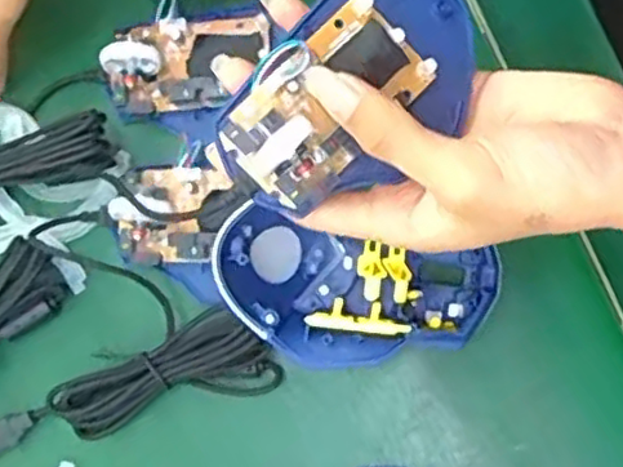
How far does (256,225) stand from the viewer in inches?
13.92

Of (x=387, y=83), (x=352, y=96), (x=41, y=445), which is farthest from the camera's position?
(x=41, y=445)

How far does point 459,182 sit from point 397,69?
2.50 inches

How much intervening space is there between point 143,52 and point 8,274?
0.119 metres

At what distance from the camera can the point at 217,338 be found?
36.6cm

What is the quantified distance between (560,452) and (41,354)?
24.7cm

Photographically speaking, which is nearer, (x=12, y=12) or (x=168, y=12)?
(x=12, y=12)

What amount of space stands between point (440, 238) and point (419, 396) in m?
0.099

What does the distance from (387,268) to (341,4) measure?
121 millimetres

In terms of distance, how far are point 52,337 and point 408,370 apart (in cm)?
17.0

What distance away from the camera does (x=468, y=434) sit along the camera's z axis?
1.165 ft

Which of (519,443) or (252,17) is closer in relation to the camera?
(519,443)

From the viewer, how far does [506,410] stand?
13.99 inches

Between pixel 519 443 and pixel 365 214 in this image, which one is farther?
pixel 519 443

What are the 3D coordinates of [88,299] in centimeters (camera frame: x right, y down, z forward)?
(-10.6, 3.2, 39.6)

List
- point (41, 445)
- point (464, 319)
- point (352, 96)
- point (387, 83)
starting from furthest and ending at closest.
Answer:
point (41, 445) > point (464, 319) > point (387, 83) > point (352, 96)

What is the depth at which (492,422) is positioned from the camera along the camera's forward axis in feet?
1.166

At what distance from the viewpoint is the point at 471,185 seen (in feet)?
0.858

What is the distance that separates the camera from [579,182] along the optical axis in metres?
0.265

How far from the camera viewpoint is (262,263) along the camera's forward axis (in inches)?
14.12

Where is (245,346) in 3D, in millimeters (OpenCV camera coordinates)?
(-29, 51, 364)

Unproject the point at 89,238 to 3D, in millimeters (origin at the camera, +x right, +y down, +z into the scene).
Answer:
(-107, 2, 401)

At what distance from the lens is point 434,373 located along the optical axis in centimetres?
36.0
